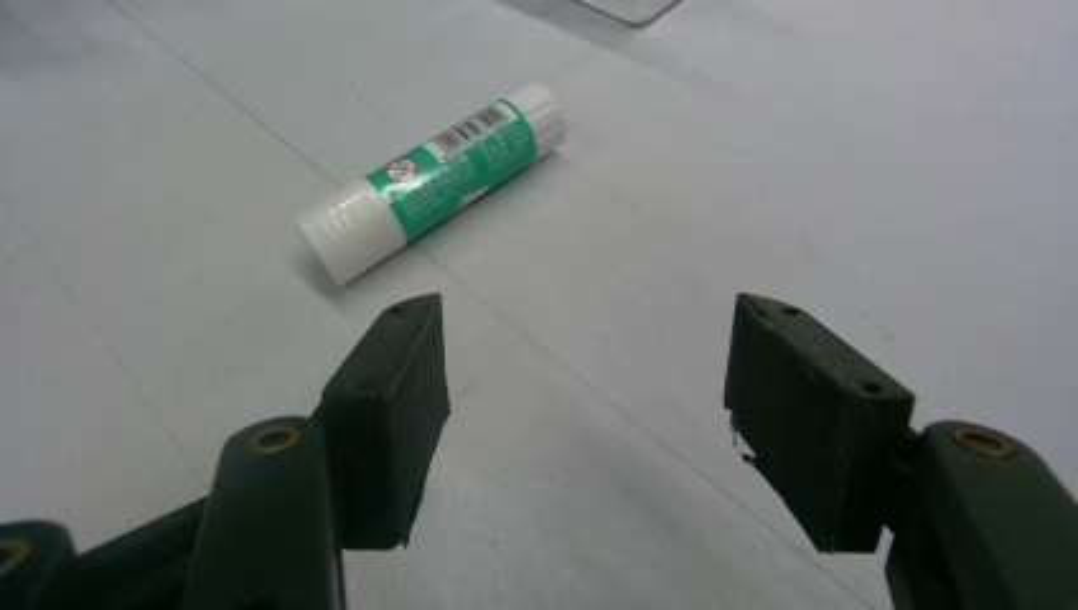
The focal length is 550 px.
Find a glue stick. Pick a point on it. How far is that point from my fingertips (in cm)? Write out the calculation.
Where the fingertips would meet: pixel (581, 346), depth ≈ 11.2 cm
Glue stick: pixel (428, 179), depth ≈ 17.6 cm
Ahead = object depth − fingertip depth = 17.6 − 11.2 = 6.4 cm
Right of the fingertips ≈ -4.3 cm
Down from the fingertips ≈ -4.8 cm
Straight-line distance = √(ahead² + right² + down²) = √(6.4² + (-4.3)² + (-4.8)²) = 9.1 cm
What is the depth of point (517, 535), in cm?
13.8
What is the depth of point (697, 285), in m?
0.175
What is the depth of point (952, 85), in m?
0.219
